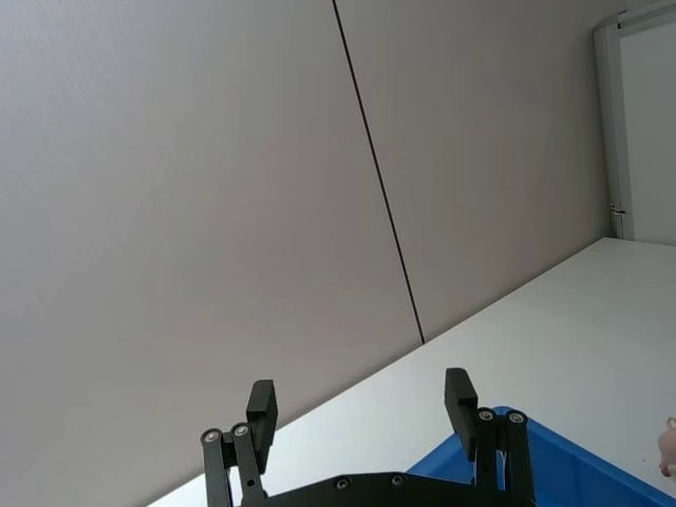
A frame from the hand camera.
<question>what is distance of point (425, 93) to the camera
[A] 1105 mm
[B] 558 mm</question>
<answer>B</answer>
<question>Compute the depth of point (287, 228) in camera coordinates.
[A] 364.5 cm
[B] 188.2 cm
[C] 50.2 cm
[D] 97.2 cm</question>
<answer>C</answer>
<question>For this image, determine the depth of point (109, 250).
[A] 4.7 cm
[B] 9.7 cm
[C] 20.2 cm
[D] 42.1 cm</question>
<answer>D</answer>
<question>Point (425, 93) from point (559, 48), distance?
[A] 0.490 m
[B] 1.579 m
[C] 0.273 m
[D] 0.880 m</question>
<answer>C</answer>
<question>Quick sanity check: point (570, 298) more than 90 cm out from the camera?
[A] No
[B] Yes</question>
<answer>A</answer>
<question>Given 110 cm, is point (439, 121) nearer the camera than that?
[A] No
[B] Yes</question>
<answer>B</answer>
